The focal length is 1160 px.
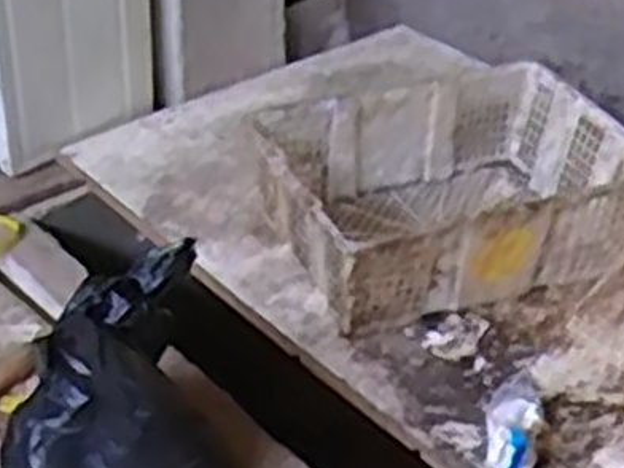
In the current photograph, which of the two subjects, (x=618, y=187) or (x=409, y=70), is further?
(x=409, y=70)

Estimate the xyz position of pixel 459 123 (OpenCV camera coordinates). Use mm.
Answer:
(219, -166, 1773)

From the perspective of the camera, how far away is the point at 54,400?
116.4 centimetres

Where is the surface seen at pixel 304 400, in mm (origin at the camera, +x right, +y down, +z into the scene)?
(-9, 205, 1432)

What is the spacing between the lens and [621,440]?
1351 mm

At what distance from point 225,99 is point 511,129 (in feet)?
1.550

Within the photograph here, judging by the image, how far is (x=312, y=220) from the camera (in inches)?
57.97

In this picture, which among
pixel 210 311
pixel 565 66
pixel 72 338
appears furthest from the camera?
pixel 565 66

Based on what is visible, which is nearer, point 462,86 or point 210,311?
point 210,311

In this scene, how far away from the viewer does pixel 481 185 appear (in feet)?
5.920

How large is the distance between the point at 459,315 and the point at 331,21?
38.86 inches

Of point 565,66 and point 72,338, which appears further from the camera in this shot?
point 565,66

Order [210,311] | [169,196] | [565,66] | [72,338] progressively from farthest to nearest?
[565,66], [169,196], [210,311], [72,338]

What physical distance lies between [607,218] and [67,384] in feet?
2.504

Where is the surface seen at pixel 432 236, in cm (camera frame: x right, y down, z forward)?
(14.5, 0.3, 143.1)

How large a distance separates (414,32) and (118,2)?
649mm

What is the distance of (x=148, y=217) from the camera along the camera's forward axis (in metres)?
1.675

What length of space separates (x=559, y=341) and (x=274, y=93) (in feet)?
2.320

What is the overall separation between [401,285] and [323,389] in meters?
0.161

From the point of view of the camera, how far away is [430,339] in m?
1.479

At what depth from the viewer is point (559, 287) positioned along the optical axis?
62.32 inches

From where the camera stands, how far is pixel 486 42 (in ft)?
7.081

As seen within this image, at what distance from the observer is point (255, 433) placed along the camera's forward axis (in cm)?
143.2
